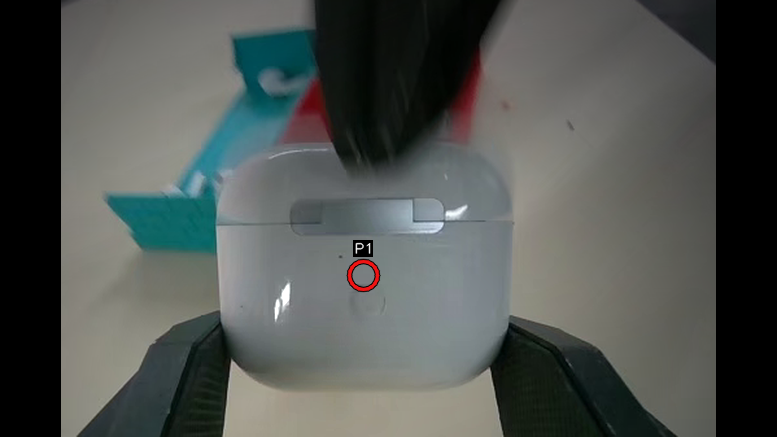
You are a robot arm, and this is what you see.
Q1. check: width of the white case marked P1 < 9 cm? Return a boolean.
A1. true

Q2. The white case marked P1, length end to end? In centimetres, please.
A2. 5.2

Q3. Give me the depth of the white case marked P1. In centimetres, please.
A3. 8.6

